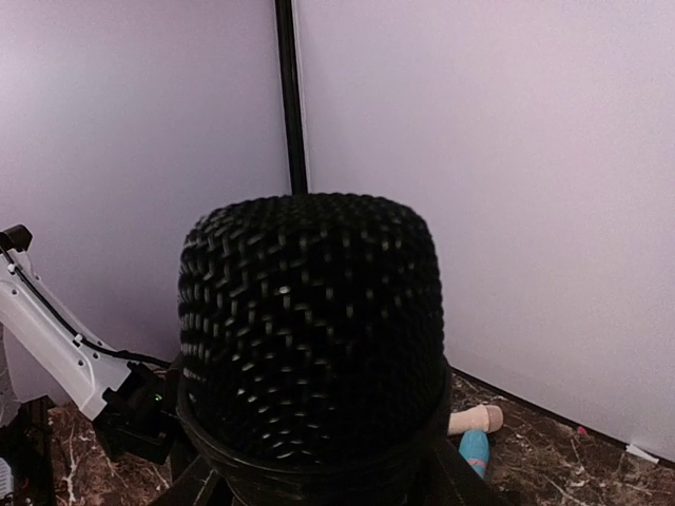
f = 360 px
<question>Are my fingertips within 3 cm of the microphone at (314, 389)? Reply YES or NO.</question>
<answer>NO.</answer>
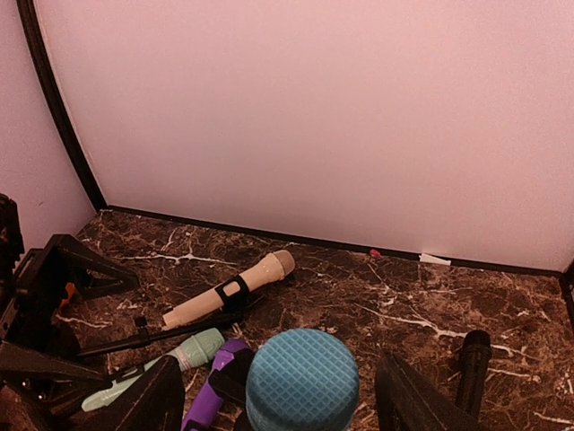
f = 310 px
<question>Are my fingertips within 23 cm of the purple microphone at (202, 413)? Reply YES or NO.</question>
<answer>NO.</answer>
